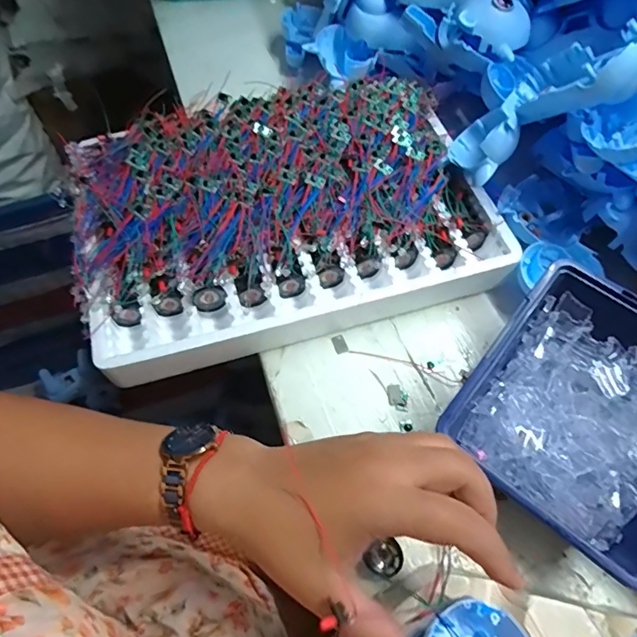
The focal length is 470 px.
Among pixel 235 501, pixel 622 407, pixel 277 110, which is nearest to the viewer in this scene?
pixel 235 501

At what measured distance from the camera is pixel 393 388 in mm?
370

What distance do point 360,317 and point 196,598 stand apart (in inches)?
9.01

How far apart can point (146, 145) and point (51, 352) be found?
961 mm

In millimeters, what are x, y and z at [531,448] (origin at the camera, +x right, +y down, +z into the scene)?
(144, 88, 316)

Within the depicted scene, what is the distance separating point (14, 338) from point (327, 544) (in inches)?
44.74

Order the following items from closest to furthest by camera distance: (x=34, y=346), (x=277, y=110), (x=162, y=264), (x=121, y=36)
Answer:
(x=162, y=264), (x=277, y=110), (x=121, y=36), (x=34, y=346)

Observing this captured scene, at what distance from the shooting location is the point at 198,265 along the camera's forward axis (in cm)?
37.0

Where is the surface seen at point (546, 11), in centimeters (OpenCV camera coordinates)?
(21.3, -28.7, 43.6)

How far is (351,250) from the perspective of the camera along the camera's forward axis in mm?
394

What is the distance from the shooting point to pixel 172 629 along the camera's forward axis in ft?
0.932

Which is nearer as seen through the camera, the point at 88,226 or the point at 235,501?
the point at 235,501

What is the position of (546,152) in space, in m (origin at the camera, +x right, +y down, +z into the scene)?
(0.217, -0.157, 0.444)

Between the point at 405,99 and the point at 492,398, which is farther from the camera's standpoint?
the point at 405,99

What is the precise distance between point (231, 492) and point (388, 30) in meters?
0.471

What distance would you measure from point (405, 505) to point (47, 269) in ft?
3.254

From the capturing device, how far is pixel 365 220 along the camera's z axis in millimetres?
397

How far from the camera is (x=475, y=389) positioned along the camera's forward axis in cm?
31.1

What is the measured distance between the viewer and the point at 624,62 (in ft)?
1.004

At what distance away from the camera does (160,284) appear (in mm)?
369

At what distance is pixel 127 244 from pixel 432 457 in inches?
10.85

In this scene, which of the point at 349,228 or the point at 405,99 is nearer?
the point at 349,228

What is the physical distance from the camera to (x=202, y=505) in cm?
23.5
